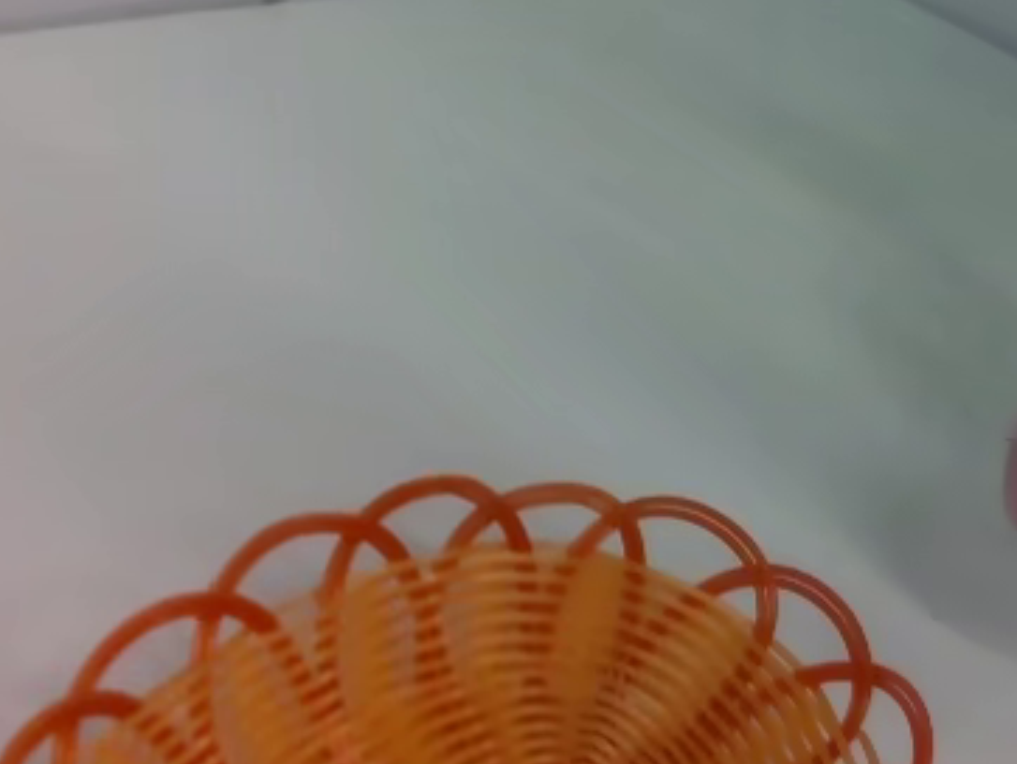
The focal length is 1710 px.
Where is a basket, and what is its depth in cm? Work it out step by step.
Location: (507, 706)
Edge pixels: (74, 683), (906, 683)
Apparent size = 906 − 74 = 832 px
True size ≈ 17.2 cm
Depth = focal length × true size ÷ apparent size = 1710 × 17.2 ÷ 832 = 35.4 cm
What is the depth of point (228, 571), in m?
0.33
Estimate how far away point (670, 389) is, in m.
0.49
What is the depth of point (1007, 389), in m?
0.57
